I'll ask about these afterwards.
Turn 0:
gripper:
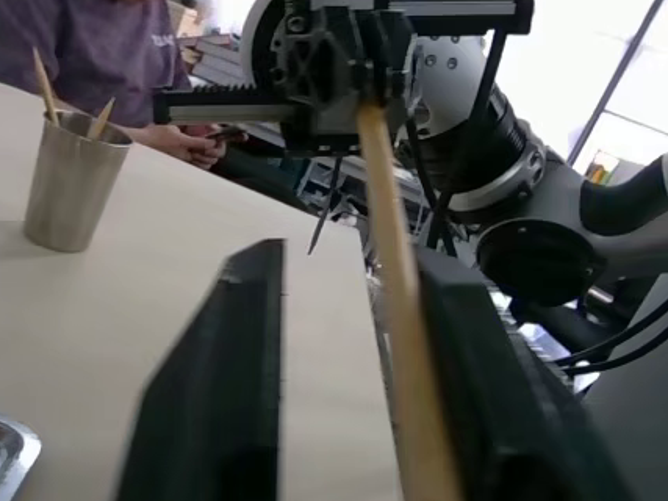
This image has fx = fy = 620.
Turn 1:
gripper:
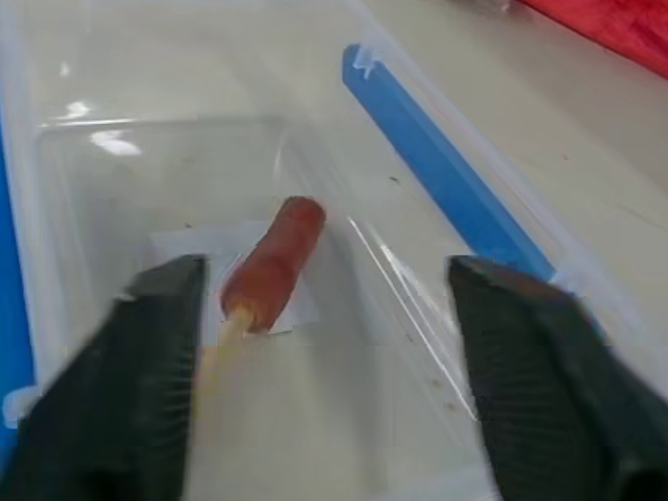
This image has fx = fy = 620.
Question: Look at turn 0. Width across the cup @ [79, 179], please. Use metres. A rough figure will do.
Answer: I'd say 0.05 metres.

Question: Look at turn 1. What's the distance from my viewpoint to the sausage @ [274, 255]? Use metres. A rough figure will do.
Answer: Estimated at 0.21 metres.

